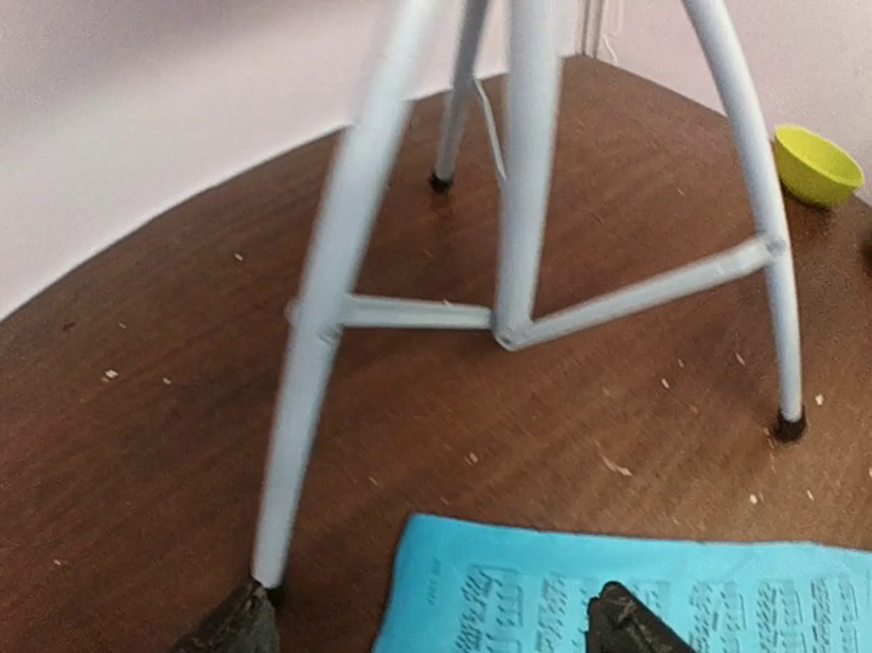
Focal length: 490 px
To grasp the blue sheet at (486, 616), the jaws have to slide right.
Projected onto the approach axis, the distance from the fingertips to the blue sheet comes to 2.9 in.
The gripper's vertical error to the blue sheet, expressed in its own frame, is 4.2 in down.
